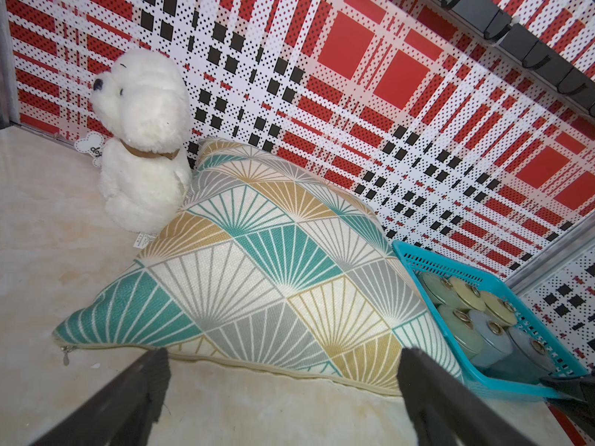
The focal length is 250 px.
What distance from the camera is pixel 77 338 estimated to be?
0.174 metres

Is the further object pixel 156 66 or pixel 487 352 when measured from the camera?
pixel 487 352

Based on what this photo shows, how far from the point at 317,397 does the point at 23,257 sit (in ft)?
1.277

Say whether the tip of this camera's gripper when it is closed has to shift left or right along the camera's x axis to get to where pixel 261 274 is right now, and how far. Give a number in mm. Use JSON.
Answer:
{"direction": "left", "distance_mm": 29}

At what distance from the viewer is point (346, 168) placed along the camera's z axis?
0.555 meters

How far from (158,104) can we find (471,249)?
2.485 feet

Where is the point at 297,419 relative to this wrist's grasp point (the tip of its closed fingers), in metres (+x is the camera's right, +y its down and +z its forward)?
(0.005, 0.164, 0.199)

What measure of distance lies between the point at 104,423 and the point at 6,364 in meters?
0.263

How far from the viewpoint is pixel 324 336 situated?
0.809ft

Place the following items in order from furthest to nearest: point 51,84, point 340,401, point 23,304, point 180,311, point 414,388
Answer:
1. point 51,84
2. point 340,401
3. point 23,304
4. point 180,311
5. point 414,388

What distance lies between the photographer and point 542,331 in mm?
560

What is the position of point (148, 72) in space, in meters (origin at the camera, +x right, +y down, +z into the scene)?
(-0.177, -0.167, 0.285)

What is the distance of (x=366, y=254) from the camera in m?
0.305

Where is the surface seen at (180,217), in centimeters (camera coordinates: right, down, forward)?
(-12.0, -0.5, 25.0)

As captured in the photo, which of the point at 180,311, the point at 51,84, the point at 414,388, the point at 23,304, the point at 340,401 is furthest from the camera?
the point at 51,84

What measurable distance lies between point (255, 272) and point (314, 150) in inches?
13.97

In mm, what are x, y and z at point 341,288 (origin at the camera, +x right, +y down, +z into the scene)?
(45, 63, 265)

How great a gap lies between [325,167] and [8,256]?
0.508 meters

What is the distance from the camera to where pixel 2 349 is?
213 millimetres

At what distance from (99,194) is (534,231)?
94.0 cm

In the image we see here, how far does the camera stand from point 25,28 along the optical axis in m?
0.376

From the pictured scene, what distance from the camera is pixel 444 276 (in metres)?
0.599

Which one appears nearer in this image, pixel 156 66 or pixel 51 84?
pixel 156 66

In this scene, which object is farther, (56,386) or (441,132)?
(441,132)

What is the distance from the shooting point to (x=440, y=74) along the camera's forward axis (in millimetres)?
455

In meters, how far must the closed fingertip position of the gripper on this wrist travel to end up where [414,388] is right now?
0.047

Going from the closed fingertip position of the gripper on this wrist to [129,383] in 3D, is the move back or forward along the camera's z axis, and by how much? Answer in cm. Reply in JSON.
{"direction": "back", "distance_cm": 2.1}
